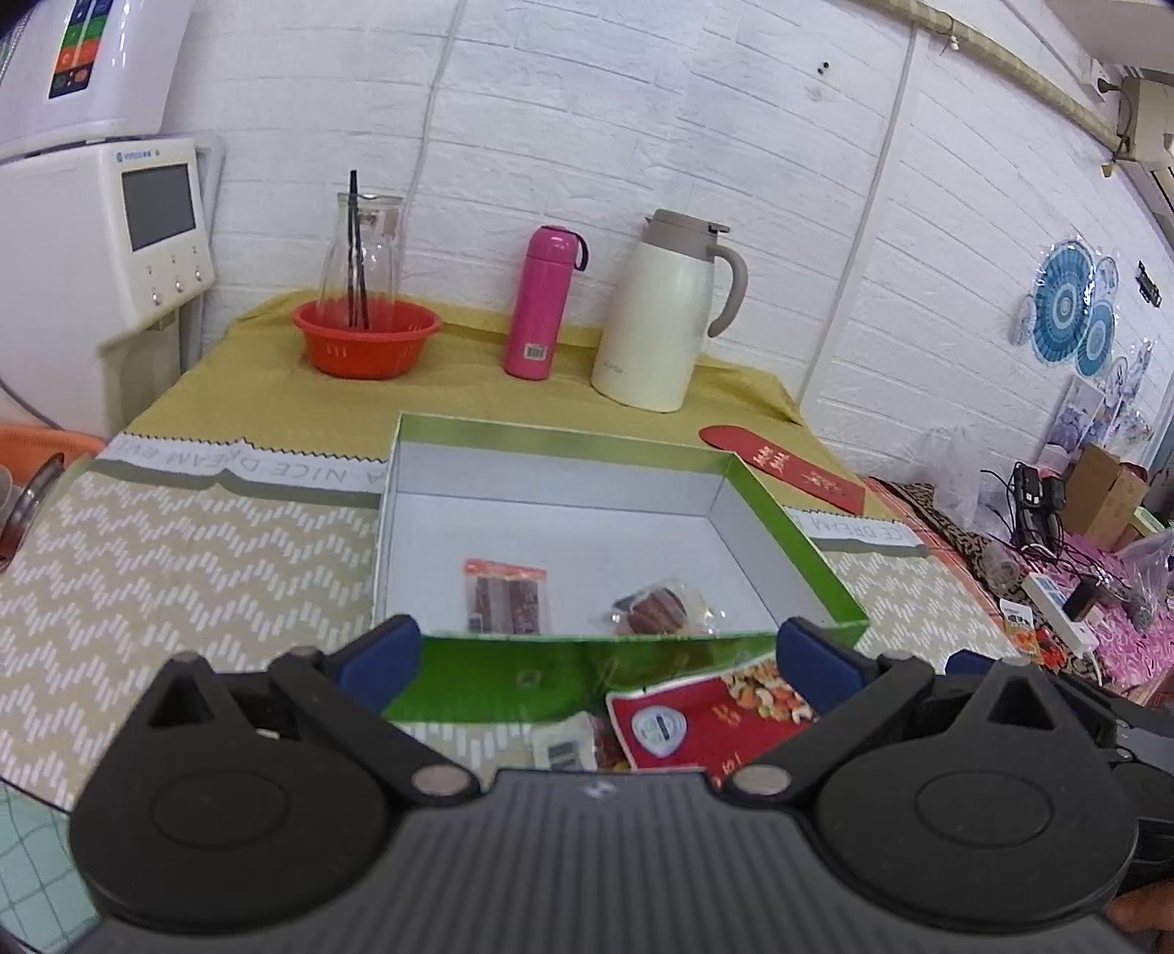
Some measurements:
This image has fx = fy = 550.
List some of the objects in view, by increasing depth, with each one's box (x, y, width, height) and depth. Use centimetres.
- red paper envelope: [607, 657, 207, 126]; 24.2 cm
- green and white box: [373, 415, 495, 307]; 44.8 cm
- glass pitcher: [318, 192, 85, 139]; 54.8 cm
- pink thermos bottle: [503, 225, 85, 155]; 62.9 cm
- white thermal jug: [591, 209, 157, 203]; 66.7 cm
- red paper envelope: [699, 425, 166, 91]; 67.1 cm

